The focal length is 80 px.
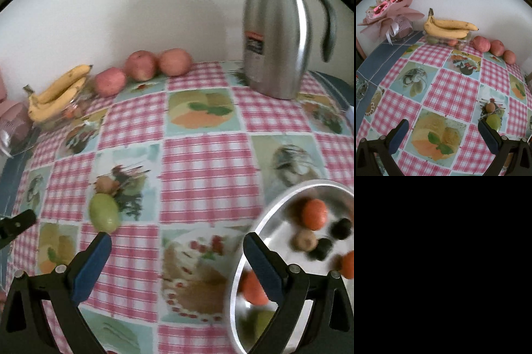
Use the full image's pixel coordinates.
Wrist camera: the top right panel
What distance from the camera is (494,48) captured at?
0.286m

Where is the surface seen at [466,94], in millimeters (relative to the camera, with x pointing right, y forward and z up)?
(57, 211, -18)

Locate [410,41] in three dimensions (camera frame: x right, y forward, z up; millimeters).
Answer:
(-153, 328, 222)

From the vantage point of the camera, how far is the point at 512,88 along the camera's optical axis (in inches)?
9.08

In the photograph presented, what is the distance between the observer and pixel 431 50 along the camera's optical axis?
289 millimetres

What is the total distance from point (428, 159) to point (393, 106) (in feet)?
0.516

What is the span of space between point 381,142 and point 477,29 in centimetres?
41.1

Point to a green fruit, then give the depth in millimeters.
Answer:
[493, 121], 148 millimeters

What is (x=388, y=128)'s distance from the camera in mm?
156

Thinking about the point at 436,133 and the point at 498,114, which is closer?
the point at 436,133

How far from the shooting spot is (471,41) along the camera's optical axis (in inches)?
13.70

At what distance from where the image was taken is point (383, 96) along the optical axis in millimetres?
196

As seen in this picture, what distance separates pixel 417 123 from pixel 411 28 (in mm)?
467

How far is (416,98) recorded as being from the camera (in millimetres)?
199

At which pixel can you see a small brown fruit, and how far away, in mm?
(490, 107), 179 mm

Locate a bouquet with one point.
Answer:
[389,17]

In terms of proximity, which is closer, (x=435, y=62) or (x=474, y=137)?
(x=474, y=137)

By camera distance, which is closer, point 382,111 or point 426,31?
point 382,111

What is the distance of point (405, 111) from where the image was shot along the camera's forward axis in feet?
0.598

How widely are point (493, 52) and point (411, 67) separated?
0.345 metres
